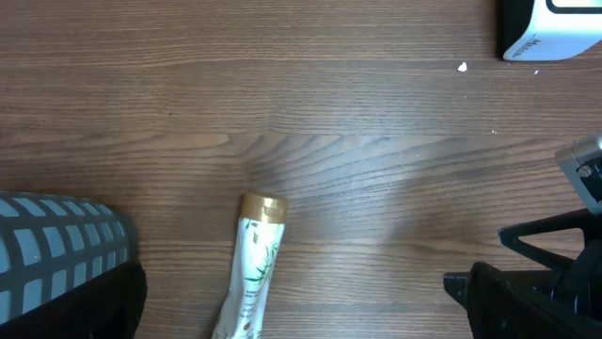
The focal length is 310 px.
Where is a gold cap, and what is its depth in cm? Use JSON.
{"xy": [264, 207], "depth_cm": 30.2}
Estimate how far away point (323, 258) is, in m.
0.347
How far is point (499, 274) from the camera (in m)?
0.075
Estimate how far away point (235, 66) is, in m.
0.358
